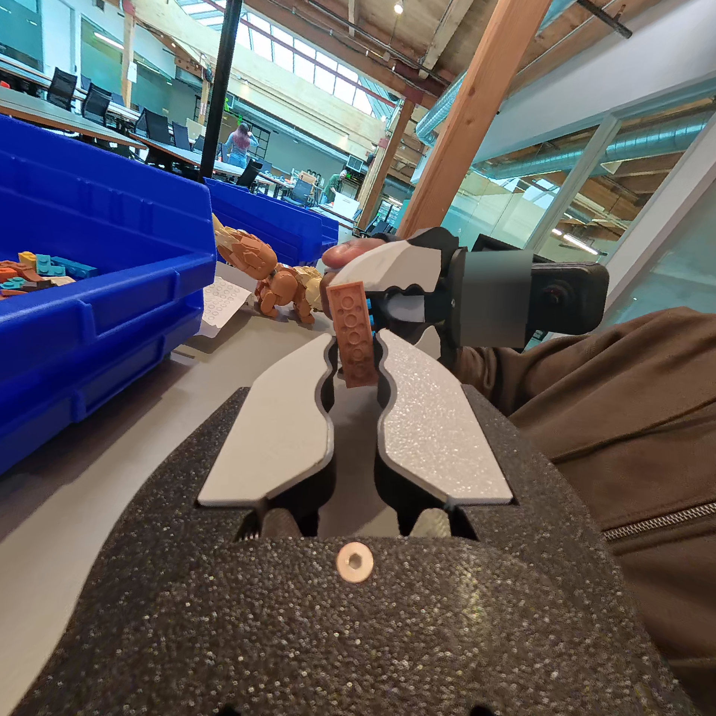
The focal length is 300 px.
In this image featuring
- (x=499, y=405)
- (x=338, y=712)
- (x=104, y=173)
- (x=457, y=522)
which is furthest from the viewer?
(x=499, y=405)

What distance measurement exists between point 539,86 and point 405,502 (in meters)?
5.298

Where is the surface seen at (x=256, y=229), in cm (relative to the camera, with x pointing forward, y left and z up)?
(69.3, 23.5, 29.6)

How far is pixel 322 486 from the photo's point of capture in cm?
7.2

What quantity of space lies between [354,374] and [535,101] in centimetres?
505.6

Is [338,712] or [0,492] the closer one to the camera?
[338,712]

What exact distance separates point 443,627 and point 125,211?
1.066 feet

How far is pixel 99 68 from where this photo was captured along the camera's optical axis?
4996mm

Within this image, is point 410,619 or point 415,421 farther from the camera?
point 415,421

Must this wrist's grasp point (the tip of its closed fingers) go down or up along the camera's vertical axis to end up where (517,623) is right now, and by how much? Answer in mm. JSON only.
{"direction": "down", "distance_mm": 48}

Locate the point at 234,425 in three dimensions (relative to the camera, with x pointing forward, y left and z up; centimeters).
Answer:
(8.1, 3.3, -1.8)

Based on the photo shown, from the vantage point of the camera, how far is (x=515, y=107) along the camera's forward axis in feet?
13.164

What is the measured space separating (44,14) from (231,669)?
8284 mm

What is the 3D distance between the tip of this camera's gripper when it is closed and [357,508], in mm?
147

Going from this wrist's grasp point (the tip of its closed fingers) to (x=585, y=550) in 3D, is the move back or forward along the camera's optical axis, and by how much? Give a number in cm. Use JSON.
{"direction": "back", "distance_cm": 8.9}

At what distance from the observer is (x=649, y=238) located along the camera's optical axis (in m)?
1.706

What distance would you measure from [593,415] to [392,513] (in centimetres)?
22.7

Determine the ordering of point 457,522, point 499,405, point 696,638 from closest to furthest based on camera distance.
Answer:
1. point 457,522
2. point 696,638
3. point 499,405

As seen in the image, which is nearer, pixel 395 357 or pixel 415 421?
pixel 415 421

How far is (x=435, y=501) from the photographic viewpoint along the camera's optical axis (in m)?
0.064

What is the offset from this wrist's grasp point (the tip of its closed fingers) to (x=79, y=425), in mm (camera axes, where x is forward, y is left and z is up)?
(50, 179, -53)

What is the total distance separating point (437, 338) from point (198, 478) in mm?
170

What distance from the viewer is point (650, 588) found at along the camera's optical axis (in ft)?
0.649

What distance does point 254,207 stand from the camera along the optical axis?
67.6cm

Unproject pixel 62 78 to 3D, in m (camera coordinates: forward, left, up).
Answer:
(3.638, 3.574, 3.380)

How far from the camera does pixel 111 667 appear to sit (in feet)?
0.129

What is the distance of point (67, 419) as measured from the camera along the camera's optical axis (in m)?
0.161
